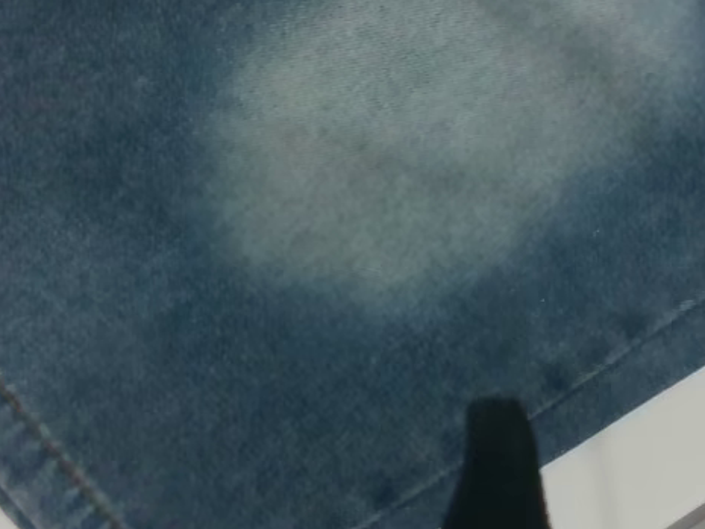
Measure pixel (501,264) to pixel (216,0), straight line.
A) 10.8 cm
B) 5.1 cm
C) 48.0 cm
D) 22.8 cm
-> A
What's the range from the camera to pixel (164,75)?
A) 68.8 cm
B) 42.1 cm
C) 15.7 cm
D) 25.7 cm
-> D
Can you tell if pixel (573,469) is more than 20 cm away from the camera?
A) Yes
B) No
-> A
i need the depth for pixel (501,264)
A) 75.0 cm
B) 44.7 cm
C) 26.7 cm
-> C
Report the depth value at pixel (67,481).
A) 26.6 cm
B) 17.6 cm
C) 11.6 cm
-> A
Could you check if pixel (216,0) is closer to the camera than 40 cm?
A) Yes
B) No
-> A
